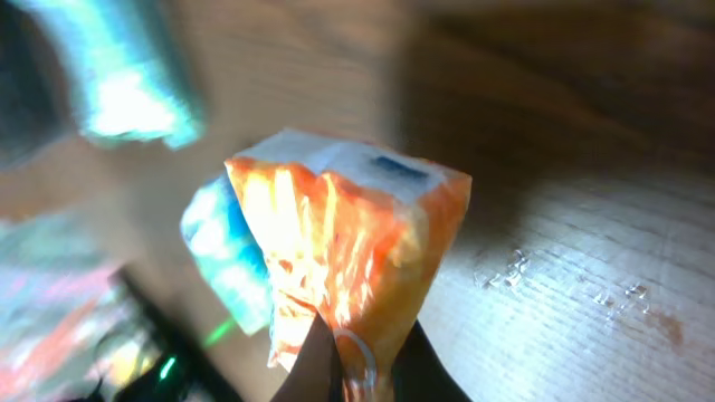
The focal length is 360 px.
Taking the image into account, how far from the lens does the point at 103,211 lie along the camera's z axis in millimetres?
454

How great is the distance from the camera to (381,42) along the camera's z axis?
106 mm

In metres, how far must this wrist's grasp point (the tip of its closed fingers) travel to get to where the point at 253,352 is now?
0.240

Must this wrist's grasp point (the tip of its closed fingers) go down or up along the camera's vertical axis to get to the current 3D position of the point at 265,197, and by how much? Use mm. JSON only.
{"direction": "up", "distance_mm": 35}

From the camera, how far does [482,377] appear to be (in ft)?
0.449

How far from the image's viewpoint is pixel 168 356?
0.451 metres

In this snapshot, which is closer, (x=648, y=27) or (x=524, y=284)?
(x=648, y=27)

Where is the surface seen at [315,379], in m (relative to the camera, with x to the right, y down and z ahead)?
(-0.007, 0.030, 0.061)

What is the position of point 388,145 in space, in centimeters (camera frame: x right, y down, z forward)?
(1.1, -1.8, 12.0)

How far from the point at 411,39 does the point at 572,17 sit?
3.9 centimetres

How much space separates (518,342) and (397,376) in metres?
0.076

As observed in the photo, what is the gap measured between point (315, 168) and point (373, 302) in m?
0.028

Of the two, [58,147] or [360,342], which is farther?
[58,147]

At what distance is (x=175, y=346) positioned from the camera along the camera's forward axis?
45.2 centimetres

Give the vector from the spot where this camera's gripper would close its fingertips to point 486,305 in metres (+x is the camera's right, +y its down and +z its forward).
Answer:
(0.045, 0.001, 0.026)

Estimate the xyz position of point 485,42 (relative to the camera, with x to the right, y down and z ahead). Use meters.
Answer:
(0.032, -0.038, 0.088)

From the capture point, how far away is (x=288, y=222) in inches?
3.02

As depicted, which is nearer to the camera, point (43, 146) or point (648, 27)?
point (648, 27)

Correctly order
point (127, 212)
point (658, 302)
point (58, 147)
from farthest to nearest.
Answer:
point (58, 147) > point (127, 212) > point (658, 302)

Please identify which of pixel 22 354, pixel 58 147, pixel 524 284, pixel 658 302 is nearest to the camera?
pixel 658 302

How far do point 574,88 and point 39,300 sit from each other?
1.122 m

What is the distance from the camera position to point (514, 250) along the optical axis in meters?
0.106

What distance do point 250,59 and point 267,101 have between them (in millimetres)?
17

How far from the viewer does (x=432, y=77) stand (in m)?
0.100

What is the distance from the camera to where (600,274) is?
0.093 m

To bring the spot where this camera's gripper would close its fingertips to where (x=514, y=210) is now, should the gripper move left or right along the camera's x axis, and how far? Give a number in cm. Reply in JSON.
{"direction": "right", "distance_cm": 4.5}

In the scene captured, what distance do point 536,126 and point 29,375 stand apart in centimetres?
125.5
